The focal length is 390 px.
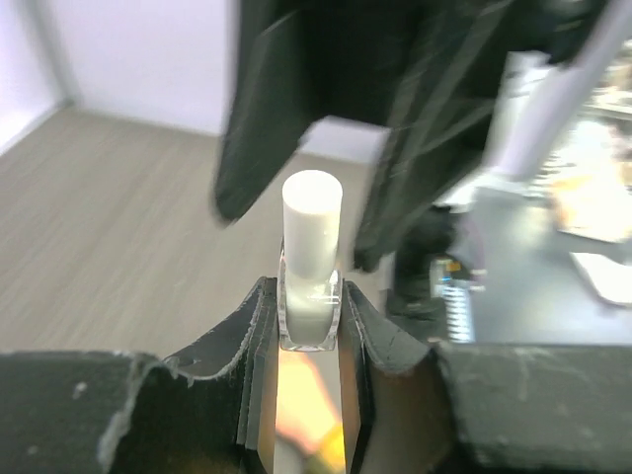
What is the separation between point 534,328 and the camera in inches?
22.28

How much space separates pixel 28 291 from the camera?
1.681 feet

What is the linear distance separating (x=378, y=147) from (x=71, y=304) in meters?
0.611

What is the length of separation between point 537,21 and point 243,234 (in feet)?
1.790

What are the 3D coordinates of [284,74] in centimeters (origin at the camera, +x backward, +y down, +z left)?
(-13.6, -5.8, 1.1)

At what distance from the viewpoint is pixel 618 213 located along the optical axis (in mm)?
674

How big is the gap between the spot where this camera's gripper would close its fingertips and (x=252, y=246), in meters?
0.472

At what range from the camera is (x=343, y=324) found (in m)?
0.110

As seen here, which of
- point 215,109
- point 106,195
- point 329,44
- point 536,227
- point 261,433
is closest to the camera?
point 261,433

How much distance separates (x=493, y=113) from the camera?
132 mm

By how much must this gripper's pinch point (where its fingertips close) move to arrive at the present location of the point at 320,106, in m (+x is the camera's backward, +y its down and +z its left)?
(-0.022, -0.077, -0.005)

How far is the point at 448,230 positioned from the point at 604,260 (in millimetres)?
371

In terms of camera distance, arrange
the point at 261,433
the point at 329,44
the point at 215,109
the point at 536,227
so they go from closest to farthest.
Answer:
the point at 261,433
the point at 329,44
the point at 536,227
the point at 215,109

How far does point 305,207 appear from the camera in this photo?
95 mm

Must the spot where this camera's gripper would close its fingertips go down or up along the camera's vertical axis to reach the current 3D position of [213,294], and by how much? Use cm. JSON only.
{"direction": "down", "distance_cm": 6.0}

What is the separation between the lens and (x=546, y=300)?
603mm

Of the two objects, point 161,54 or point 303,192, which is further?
point 161,54

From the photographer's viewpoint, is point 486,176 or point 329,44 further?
point 486,176

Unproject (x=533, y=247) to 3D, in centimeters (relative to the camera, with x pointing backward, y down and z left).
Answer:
(-68.2, 1.5, -38.4)

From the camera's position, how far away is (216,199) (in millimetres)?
125

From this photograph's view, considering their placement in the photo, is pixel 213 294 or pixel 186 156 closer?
pixel 213 294

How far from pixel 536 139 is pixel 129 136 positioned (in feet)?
2.641

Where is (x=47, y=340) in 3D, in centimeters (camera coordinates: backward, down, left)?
(-47.1, 12.4, 33.1)

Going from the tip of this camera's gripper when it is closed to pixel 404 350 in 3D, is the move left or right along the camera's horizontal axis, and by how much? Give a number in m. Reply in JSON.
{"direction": "right", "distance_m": 0.021}

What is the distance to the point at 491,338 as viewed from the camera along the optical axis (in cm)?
54.6

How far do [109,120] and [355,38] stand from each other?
80.8 centimetres

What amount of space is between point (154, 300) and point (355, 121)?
0.448 meters
